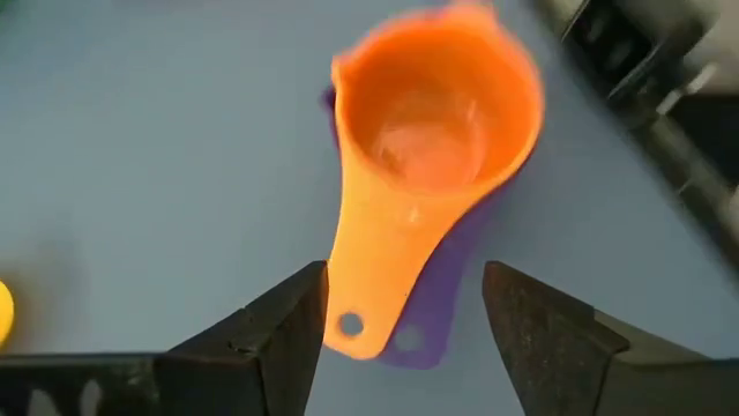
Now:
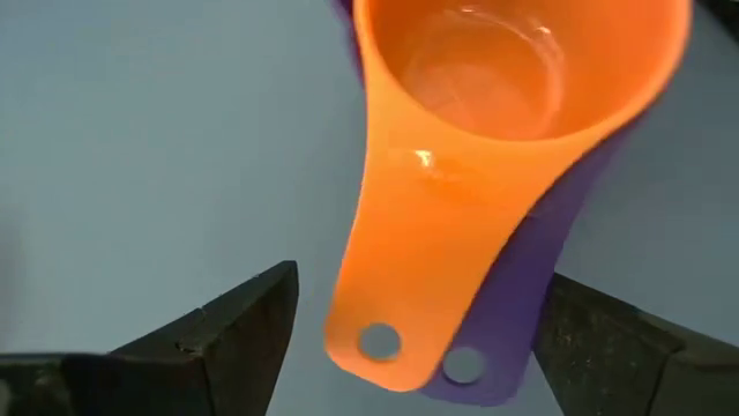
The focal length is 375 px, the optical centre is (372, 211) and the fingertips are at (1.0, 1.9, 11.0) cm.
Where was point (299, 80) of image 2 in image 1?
[293, 130]
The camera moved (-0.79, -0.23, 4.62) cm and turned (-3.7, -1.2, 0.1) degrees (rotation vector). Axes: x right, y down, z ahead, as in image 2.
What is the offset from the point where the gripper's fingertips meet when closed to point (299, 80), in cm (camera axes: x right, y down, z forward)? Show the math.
Match in image 1: (293, 130)
Lens distortion: small
Corrected for the turn = (293, 130) rotated by (3.7, 1.2, -0.1) degrees = (300, 105)
Disparity in y = 105 - 80 = 25 px
Pixels from centre = 105 - 211 = -106 px
Depth = (focal length · move down - pixels from centre · move ahead) / disparity = (375 · (-0.23) - (-106) · 4.62) / 25 = (-86.25 - (-489.72)) / 25 = 403.47 / 25 = 16.1 cm
Right of the camera = (x - centre x) · depth / focal length = (299 - 372) · 16.1 / 375 = -3.1 cm
Down from the camera = (y - centre y) · depth / focal length = (80 - 211) · 16.1 / 375 = -5.6 cm
From the fingertips = (right, down, depth) - fingertips = (-3.1, -5.6, 16.1) - (1.0, 1.9, 11.0) = (-4.1, -7.5, 5.1) cm
Would the fingertips close on that exact spot? no
